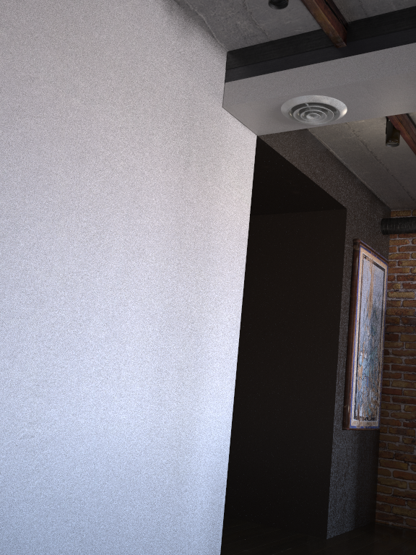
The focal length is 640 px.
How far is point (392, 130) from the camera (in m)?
3.863
